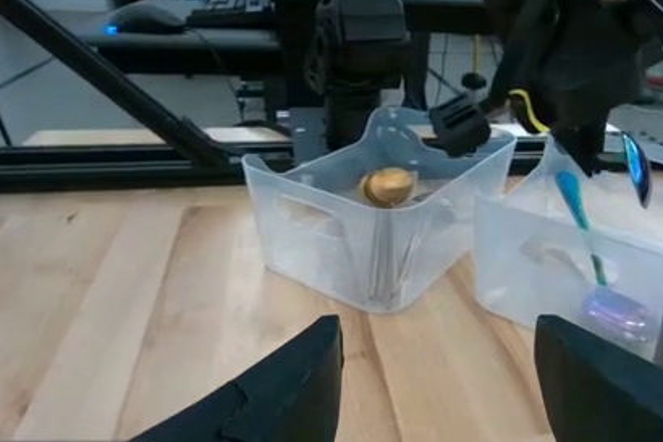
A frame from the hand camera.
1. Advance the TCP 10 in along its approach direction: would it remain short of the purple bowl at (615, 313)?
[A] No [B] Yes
[A]
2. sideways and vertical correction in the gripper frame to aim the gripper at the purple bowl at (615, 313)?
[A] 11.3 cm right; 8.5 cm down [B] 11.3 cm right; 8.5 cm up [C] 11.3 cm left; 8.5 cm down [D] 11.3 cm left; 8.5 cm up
[A]
